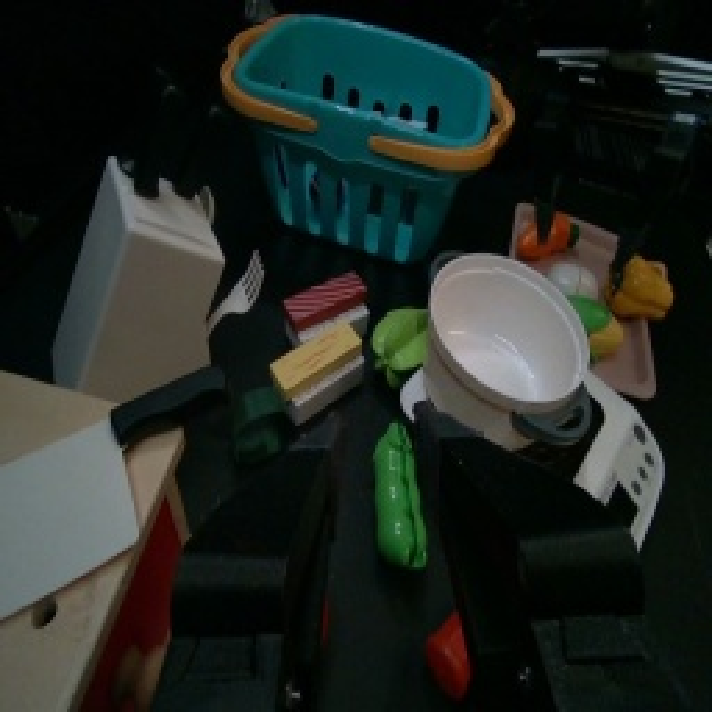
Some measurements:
Is the green pea pod near column 396, row 499 nearer than 10 centimeters to the camera or not?
Options: No | Yes
=> No
Is the camera more than 5 centimeters away from the spot at pixel column 568, row 596?
Options: Yes | No
=> Yes
What's the distance between the green pea pod near column 396, row 499 and the spot at pixel column 568, row 596?
Options: 40 centimeters | 23 centimeters
=> 23 centimeters
From the camera's viewpoint, is the spot at pixel column 621, row 482 closer in than the spot at pixel column 218, row 351?
Options: Yes | No
=> Yes
Which of these two is further from the camera: the spot at pixel column 290, row 262, the spot at pixel column 668, row 610?
Options: the spot at pixel column 290, row 262 | the spot at pixel column 668, row 610
=> the spot at pixel column 290, row 262
The spot at pixel column 504, row 165 is it farther from camera than the spot at pixel column 621, row 287?
Options: Yes | No
=> Yes
Distance between the spot at pixel column 668, row 610 and the spot at pixel column 621, row 287 please
Options: 27 centimeters | 42 centimeters
=> 27 centimeters
